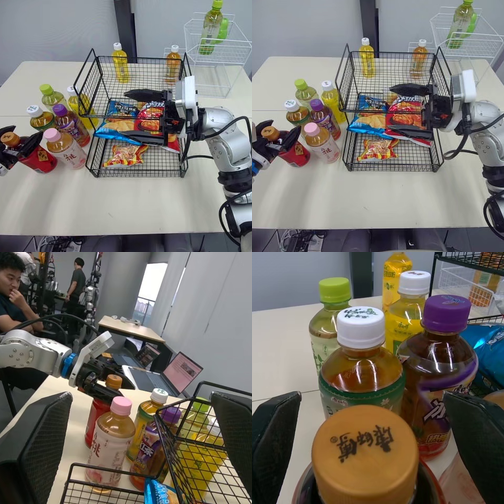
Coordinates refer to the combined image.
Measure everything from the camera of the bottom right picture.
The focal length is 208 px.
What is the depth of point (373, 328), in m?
0.118
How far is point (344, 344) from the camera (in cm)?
12.4
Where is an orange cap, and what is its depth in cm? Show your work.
Location: (364, 454)
Edge pixels: (311, 454), (418, 454)
Size in the image = 418 - 311 = 107 px
Actual size ≈ 3.1 cm
Depth = focal length × actual size / size in the image = 208 × 3.1 / 107 = 6.0 cm
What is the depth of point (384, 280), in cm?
45.9
